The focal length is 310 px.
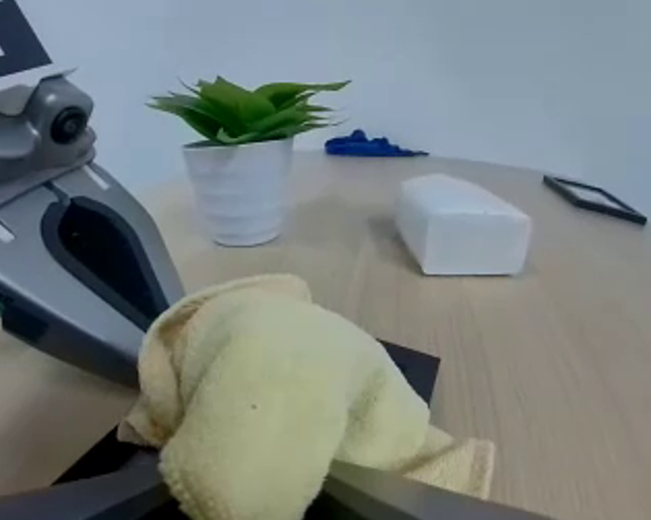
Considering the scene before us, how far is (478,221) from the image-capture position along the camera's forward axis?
0.242 meters

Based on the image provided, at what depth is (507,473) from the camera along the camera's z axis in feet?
0.361

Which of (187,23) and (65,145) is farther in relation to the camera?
(187,23)

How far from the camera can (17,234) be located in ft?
0.265

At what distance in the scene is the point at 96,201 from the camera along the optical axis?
0.122 m

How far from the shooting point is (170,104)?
0.782ft

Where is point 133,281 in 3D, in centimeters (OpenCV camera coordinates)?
(-8.8, 0.8, 12.7)

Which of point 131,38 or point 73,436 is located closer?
point 73,436

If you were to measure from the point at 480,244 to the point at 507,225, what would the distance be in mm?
26

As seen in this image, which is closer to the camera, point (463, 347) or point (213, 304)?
point (213, 304)

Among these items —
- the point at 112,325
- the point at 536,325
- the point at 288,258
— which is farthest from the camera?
the point at 288,258

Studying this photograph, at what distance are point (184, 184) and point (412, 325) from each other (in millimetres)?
527

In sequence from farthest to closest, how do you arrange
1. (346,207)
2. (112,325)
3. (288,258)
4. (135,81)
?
(135,81) > (346,207) > (288,258) > (112,325)

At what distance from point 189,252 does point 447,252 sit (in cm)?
23.5

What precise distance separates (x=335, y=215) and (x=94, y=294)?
1.048 ft

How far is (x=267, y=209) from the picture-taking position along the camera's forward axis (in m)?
0.293

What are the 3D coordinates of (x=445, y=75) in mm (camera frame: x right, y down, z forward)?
(334, -499, 803)

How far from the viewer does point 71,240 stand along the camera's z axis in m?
0.121

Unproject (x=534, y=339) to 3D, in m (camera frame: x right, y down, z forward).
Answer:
(0.140, 0.048, 0.192)

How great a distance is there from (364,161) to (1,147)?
74.2 centimetres

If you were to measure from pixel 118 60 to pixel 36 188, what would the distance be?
3.778 ft

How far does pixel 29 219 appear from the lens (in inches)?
3.46

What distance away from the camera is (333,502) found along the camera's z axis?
66mm
